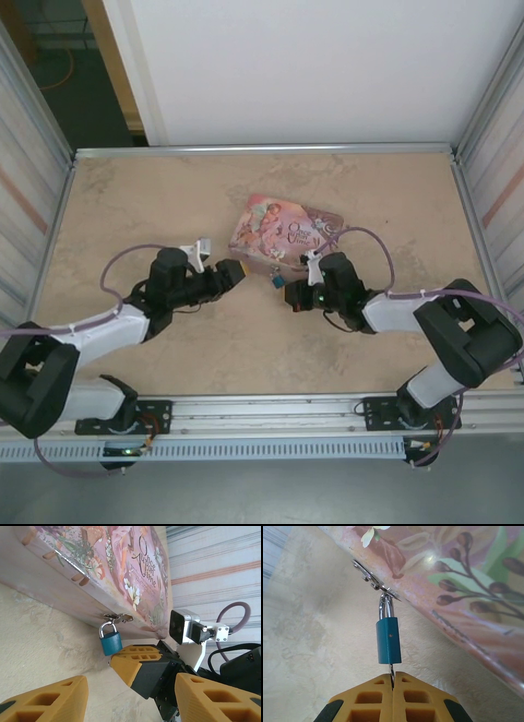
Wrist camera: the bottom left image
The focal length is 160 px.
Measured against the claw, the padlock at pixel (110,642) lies left.
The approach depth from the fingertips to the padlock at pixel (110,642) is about 0.084m.
